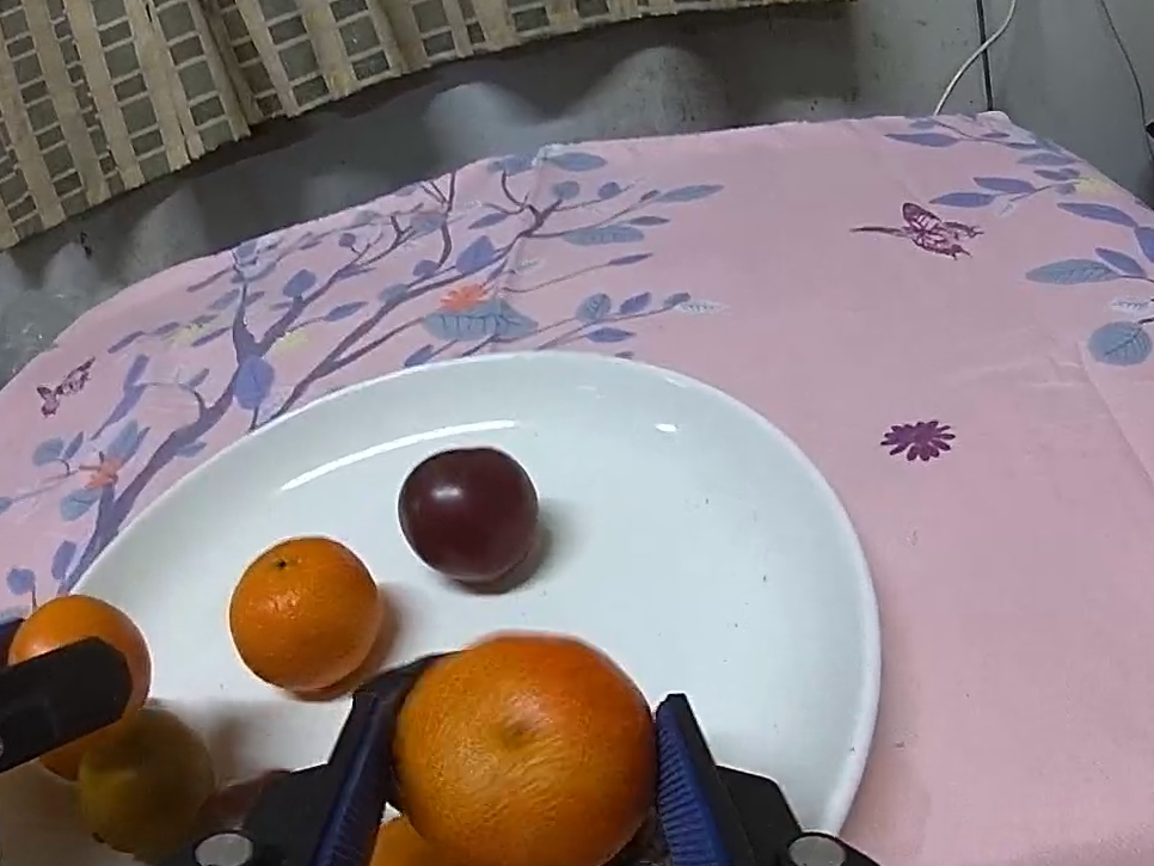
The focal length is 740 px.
Horizontal position check: is the plum right or left of the plate at (698, 551) in the image?
Left

Measured from the camera's view, what's the offset of the plate at (698, 551) from the large orange at (526, 754) in left/right, up/down and forward/back?
Right 0.050 metres, up 0.026 metres, forward 0.106 metres

In terms of width, is the plum larger than 0.1 metres? Return a boolean.
False

does moving the plum to the large orange at (526, 754) mean bringing it closer to the camera or farther from the camera?
Closer

Starting at the large orange at (526, 754) in the picture, would you move down or up to reach the plum?
Up

